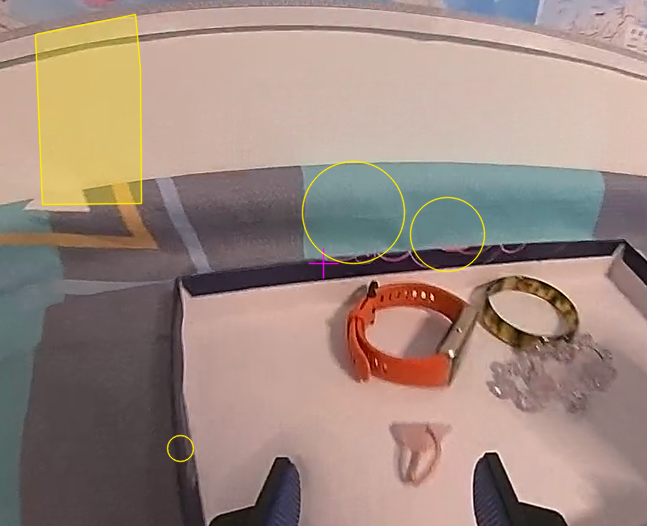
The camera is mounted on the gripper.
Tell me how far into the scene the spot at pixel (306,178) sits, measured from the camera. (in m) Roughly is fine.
0.33 meters
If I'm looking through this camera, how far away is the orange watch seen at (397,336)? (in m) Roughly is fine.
0.26 meters
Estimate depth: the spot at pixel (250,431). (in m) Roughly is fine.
0.21 meters
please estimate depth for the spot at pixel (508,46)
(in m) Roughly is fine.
0.32 meters
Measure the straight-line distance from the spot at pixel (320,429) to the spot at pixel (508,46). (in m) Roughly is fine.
0.28 meters
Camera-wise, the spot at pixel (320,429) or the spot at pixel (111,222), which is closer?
The spot at pixel (320,429)
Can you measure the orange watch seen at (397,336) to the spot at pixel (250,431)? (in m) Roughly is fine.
0.10 meters
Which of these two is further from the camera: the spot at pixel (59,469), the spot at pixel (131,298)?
The spot at pixel (131,298)
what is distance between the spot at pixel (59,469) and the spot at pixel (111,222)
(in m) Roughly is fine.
0.17 meters
